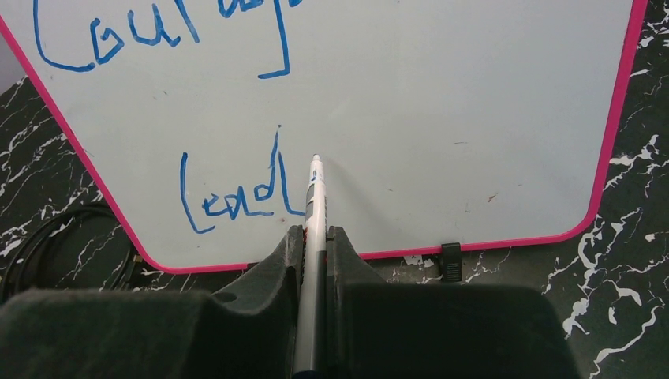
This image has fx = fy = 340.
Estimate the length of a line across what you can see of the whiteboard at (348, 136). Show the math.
Real size ~ 35.1 cm
Edges: (68, 136), (614, 136)
Size in pixels = 614 - 68 = 546 px
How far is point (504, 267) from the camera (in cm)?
26.5
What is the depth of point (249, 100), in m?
0.21
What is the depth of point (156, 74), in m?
0.21
